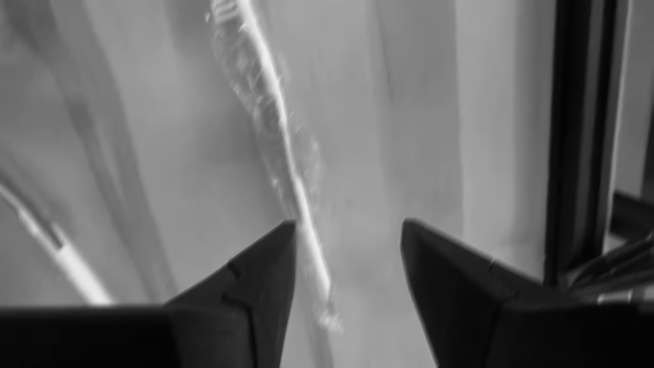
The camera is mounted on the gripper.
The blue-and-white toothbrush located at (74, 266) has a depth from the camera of 15.7 centimetres.
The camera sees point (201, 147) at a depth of 16.0 centimetres.
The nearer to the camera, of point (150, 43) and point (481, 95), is point (150, 43).
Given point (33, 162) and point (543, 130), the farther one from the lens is point (543, 130).
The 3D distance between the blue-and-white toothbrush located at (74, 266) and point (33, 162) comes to 5.2 centimetres.
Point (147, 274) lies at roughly 17.3 centimetres from the camera.
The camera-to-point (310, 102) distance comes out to 16.2 centimetres.
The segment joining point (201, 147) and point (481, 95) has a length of 14.3 centimetres.
